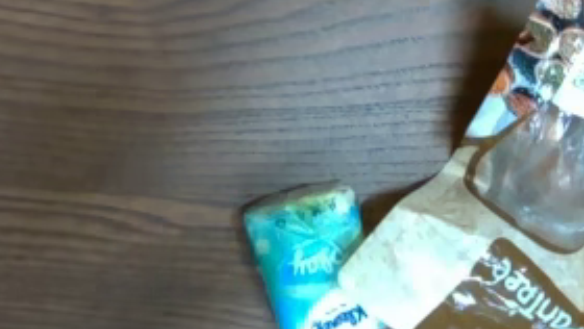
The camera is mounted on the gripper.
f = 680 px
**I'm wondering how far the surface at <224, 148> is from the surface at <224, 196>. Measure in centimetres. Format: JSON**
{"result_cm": 2.3}

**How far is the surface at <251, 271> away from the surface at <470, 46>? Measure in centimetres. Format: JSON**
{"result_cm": 16.0}

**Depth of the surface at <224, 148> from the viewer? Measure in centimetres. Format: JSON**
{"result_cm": 33.7}

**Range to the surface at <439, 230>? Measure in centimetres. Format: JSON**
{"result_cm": 30.0}

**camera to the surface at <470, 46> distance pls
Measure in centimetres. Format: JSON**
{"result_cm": 34.3}

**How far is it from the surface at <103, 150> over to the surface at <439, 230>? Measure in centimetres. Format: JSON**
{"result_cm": 16.2}

